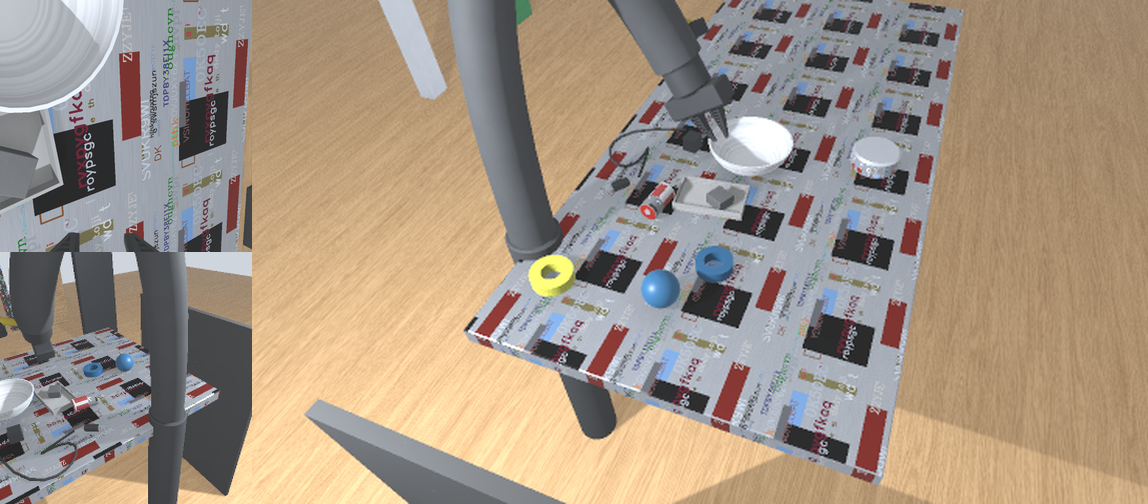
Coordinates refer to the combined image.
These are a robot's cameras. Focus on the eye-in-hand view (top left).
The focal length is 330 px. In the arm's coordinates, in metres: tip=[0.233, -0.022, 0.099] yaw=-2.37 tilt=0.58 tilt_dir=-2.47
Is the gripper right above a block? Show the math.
Block: pixel (4, 171)
Spot straight below the gripper: (9, 167)
Gap right in the image ≈ -0.004 m
Gap up in the image ≈ -0.002 m
Image right, in the arm's axes = (cos(yaw), sin(yaw)) = (cos(-2.37), sin(-2.37)) = (-0.717, -0.697)
Image up, in the arm's axes = (-sin(yaw), cos(yaw)) = (0.697, -0.717)
Move = gap right · image right + gap up · image up = -0.004 · (-0.717, -0.697) + (-0.002) · (0.697, -0.717) = (0.001, 0.004) m
New position = tip + move = (0.233, -0.022) + (0.001, 0.004) = (0.234, -0.018) m
Distance to move = √(0.001² + 0.004²) = 0.004 m
Lined up (within 0.02 m)? 0.004 < 0.02, so yes
